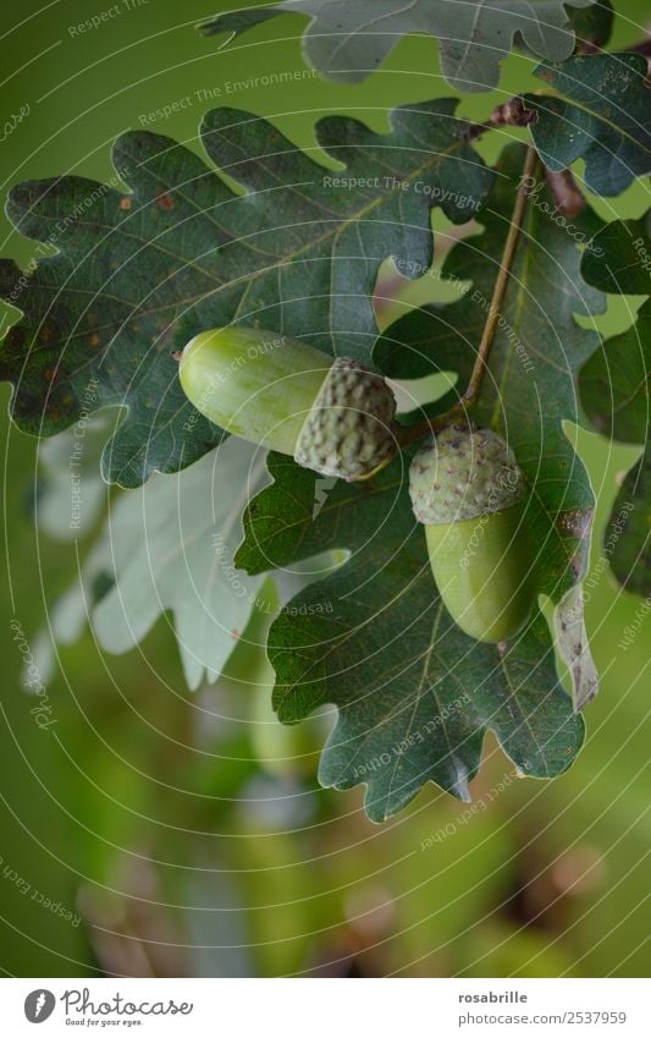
Q1. How much distance separates the camera from the green acorn at <292, 399>, in meters? Roughly is fine.
A1. Approx. 0.18 m.

Q2. Along the viewing direction, how far away is the textured acorn cap at <348, 423>, in meters? Roughly is fine.
A2. Approx. 0.18 m.

Q3. Quick one: depth of the leaf stem at <491, 314>, in meters? Roughly is fine.
A3. Approx. 0.21 m.

